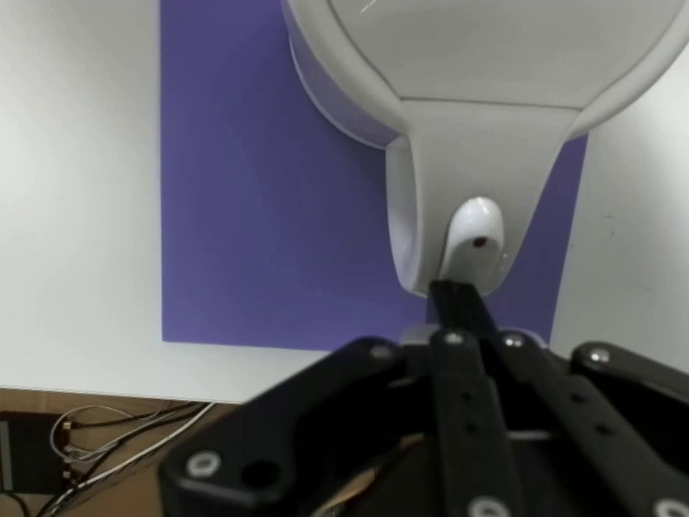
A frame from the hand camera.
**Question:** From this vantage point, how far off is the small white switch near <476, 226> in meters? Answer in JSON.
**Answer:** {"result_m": 0.155}

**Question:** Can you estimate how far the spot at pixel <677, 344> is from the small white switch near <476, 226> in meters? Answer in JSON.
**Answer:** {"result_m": 0.289}

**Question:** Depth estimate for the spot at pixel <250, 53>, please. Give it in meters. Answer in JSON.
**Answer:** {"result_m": 0.305}

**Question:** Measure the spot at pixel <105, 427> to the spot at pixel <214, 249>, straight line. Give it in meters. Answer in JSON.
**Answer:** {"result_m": 1.002}

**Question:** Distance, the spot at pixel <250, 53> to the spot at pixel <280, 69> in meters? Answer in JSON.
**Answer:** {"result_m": 0.019}

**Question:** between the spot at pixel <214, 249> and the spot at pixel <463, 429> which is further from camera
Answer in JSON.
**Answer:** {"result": "spot at pixel <214, 249>"}

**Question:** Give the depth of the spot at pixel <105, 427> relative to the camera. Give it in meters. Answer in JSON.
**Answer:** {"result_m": 1.153}

